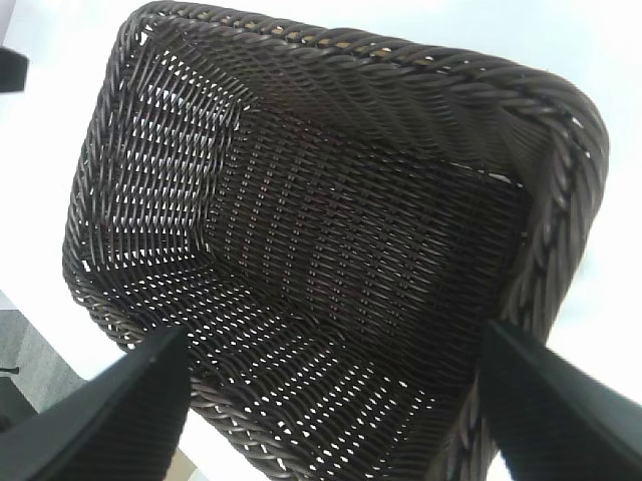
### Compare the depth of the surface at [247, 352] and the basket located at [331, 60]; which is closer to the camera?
basket located at [331, 60]

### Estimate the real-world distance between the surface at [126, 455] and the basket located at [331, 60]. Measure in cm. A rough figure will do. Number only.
18

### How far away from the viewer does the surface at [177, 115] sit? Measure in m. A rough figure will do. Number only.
0.36

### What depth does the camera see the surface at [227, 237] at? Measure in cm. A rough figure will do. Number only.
39

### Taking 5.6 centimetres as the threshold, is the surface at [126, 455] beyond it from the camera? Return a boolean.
true

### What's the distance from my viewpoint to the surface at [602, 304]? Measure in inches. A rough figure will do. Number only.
10

